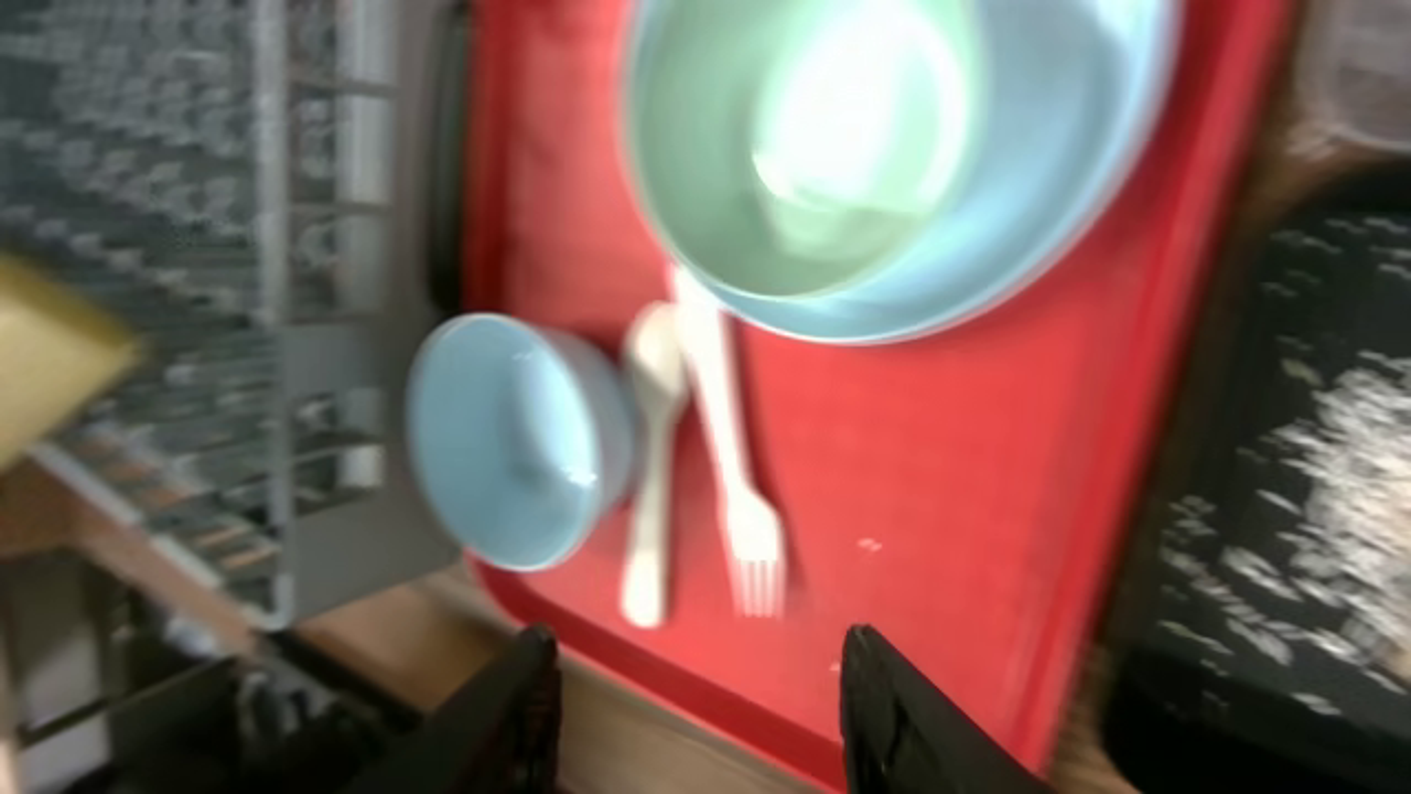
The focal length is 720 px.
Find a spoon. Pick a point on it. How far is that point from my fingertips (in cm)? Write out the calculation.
Where the fingertips would meet: at (697, 658), depth ~ 9.5 cm
Spoon: at (653, 356), depth ~ 32.1 cm
Ahead = object depth - fingertip depth = 32.1 - 9.5 = 22.6 cm
Right of the fingertips ~ -2.0 cm
Down from the fingertips ~ -5.2 cm
Straight-line distance = sqrt(ahead**2 + right**2 + down**2) = sqrt(22.6**2 + (-2.0)**2 + (-5.2)**2) = 23.3 cm
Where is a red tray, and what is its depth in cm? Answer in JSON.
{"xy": [949, 477], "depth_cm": 26.6}
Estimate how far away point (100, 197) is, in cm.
54.1
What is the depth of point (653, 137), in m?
0.26
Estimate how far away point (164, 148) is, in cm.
48.8
